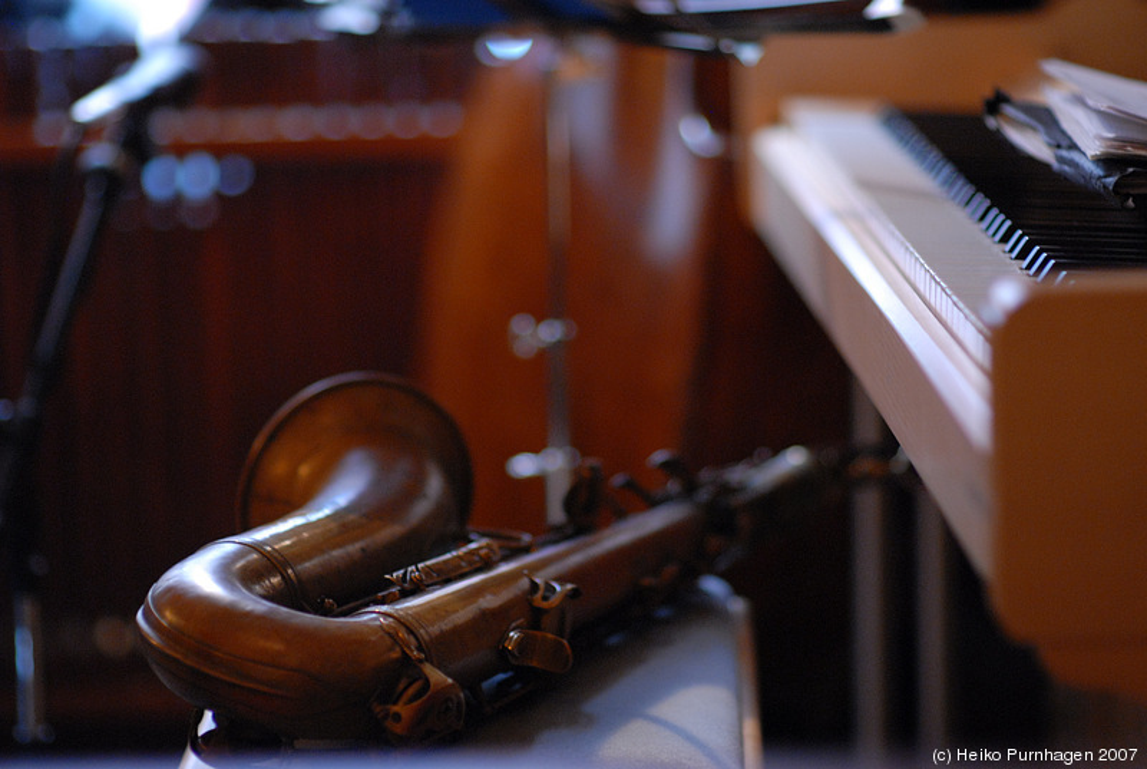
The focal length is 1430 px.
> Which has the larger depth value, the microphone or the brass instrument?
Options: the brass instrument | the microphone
the microphone
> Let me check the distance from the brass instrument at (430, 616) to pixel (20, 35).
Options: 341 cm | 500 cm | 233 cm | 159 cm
159 cm
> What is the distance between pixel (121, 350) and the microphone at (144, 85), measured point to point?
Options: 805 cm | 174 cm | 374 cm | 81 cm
81 cm
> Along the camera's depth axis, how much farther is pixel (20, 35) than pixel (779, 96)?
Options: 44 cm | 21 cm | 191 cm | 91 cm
44 cm
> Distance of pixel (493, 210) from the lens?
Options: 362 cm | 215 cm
215 cm
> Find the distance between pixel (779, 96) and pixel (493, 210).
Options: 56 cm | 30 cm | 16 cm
56 cm
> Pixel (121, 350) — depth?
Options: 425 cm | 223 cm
223 cm
